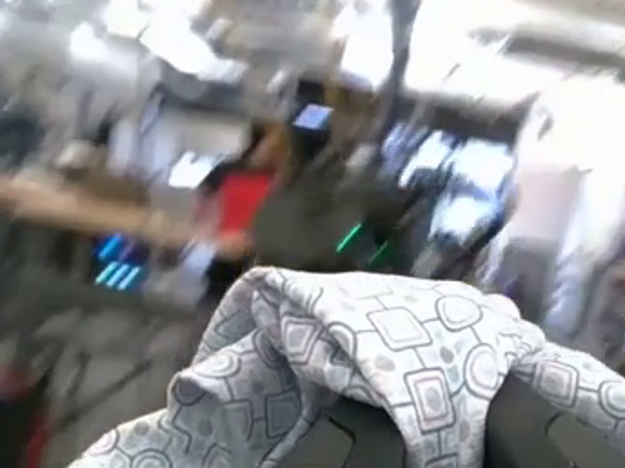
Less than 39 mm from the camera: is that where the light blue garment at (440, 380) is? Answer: no
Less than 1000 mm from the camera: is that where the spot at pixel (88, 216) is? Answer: no
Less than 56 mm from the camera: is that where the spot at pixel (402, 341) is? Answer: no
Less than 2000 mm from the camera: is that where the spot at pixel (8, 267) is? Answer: no
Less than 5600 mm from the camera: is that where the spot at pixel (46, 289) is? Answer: yes
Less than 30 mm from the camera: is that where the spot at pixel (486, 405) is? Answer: no
